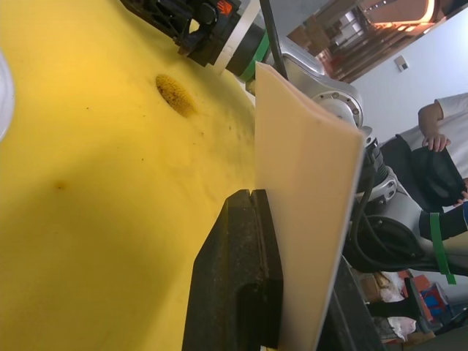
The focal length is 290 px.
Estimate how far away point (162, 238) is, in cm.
15.4
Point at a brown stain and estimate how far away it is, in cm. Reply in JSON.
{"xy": [171, 91], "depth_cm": 22.9}
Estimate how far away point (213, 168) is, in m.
0.222
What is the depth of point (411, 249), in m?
0.297
